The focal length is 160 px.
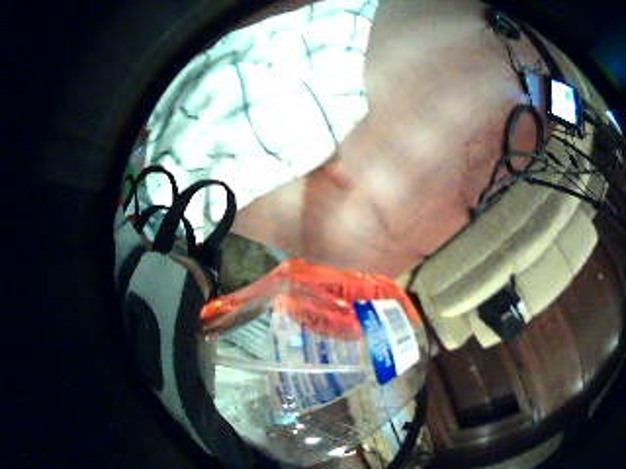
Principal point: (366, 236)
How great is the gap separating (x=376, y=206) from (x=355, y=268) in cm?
14.0

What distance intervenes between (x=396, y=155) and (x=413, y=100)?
0.073 meters

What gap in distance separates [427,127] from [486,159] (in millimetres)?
130

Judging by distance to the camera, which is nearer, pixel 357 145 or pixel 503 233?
pixel 357 145

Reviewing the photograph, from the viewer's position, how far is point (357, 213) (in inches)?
8.76

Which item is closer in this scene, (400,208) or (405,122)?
(405,122)

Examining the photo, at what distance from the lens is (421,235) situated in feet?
0.915

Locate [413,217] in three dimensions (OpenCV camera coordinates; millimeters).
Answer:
(74, -30, 247)

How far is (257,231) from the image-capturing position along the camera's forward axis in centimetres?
20.5

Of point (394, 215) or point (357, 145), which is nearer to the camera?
point (357, 145)

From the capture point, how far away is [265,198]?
17.4cm

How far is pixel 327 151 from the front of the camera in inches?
5.77

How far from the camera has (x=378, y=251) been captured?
28.4 cm

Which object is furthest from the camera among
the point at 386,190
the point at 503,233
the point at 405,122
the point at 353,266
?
the point at 503,233

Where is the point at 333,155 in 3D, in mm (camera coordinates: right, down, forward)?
(-38, -91, 163)

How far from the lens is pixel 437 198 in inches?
9.07

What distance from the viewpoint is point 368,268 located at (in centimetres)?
31.4

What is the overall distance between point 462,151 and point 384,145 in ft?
0.391

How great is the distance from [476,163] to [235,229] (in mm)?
387

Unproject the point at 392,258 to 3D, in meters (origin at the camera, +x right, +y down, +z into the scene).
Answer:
(0.049, 0.044, 0.308)

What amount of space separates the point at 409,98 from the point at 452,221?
0.731ft

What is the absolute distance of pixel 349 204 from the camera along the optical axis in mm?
210

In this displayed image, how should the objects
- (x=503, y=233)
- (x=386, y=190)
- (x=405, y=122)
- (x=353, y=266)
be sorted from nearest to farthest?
(x=405, y=122) → (x=386, y=190) → (x=353, y=266) → (x=503, y=233)
